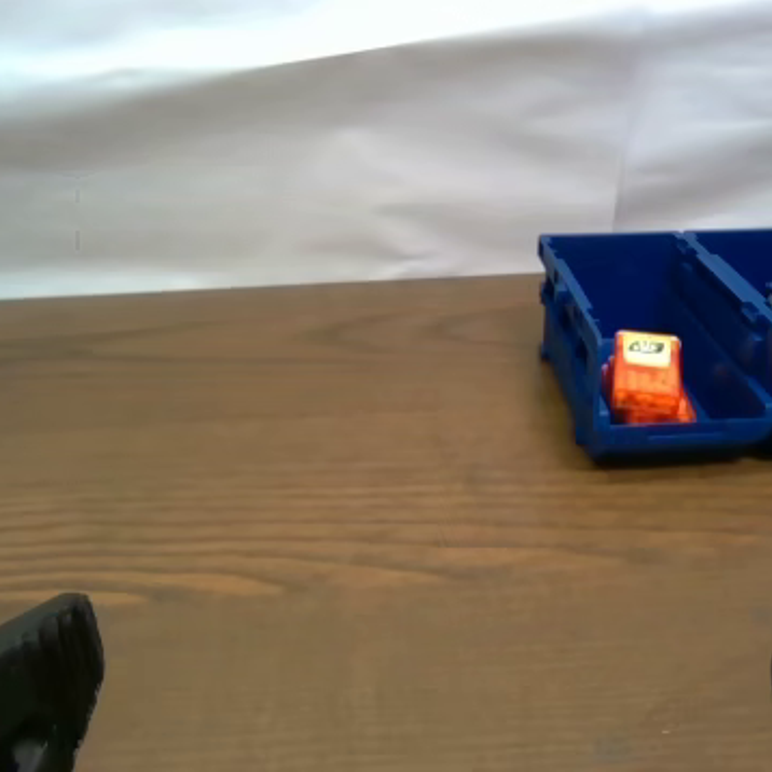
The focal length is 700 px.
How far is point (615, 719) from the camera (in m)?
0.264
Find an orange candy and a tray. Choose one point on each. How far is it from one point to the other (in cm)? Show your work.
Orange candy: at (648, 374), depth ≈ 38.8 cm
Tray: at (729, 428), depth ≈ 36.7 cm
Offset across the image ≈ 4.6 cm
Depth offset = 38.8 - 36.7 = 2.1 cm
Straight-line distance = √(offset across the image² + depth offset²) = √(4.6² + 2.1²) = 5.1 cm
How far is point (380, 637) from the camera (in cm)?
29.8
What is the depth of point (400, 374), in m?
0.484
